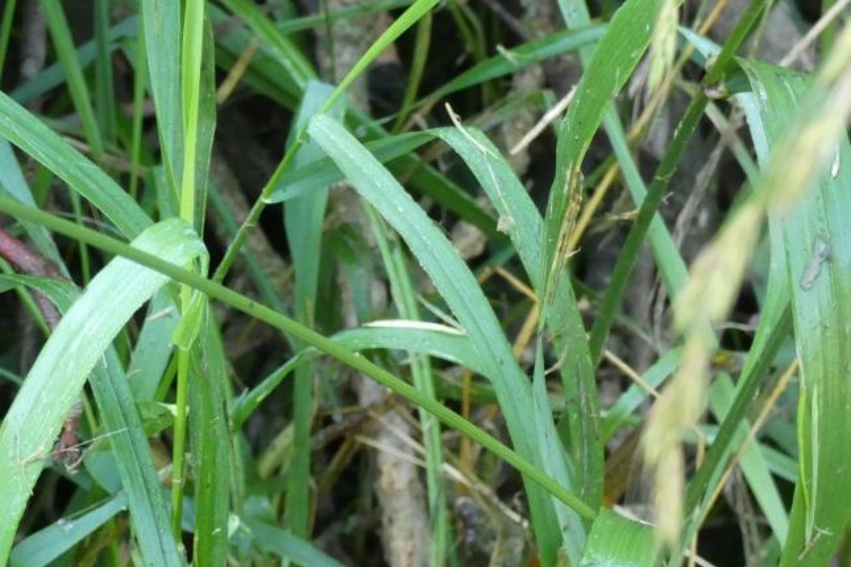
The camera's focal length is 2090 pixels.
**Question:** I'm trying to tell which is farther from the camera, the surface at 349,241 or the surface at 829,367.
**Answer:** The surface at 349,241

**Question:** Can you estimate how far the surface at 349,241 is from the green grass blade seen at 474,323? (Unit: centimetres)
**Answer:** Roughly 21.9 centimetres

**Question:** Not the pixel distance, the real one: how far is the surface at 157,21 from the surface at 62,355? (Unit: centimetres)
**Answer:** Roughly 10.6 centimetres

